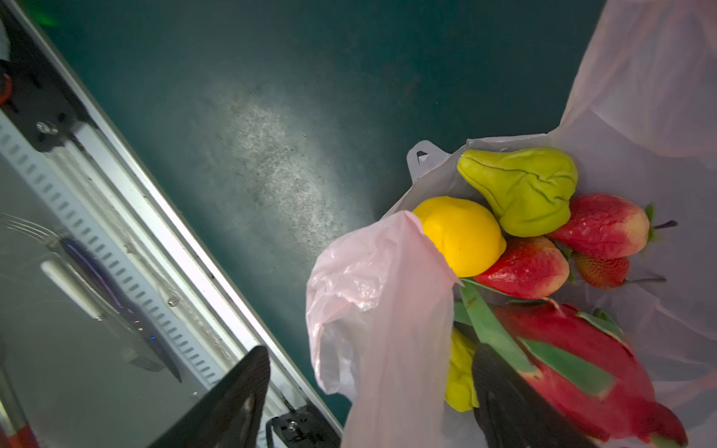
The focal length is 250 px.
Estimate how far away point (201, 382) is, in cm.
33.0
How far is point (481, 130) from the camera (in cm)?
23.2
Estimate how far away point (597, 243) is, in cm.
21.1
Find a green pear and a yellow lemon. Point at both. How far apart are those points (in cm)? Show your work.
Green pear: pixel (520, 190), depth ≈ 19.8 cm
Yellow lemon: pixel (462, 232), depth ≈ 20.2 cm
Difference across the image ≈ 5.5 cm
Depth difference = 20.2 - 19.8 = 0.4 cm
Straight-line distance = √(difference across the image² + depth difference²) = √(5.5² + 0.4²) = 5.5 cm
